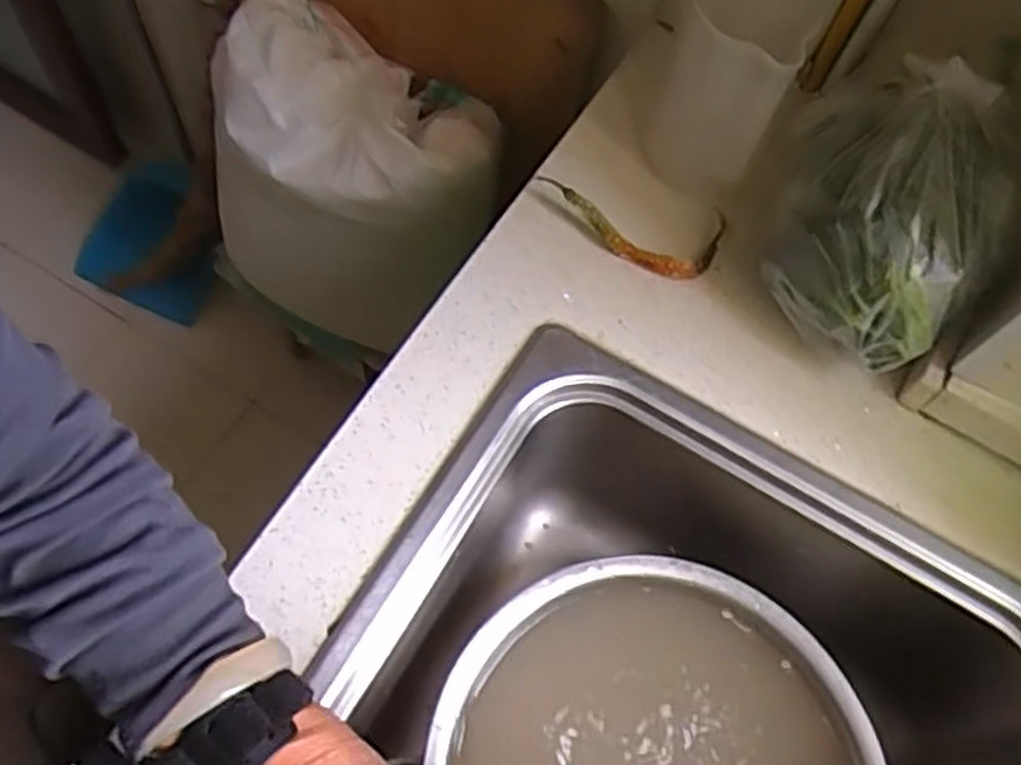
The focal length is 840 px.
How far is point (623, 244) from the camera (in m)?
0.677
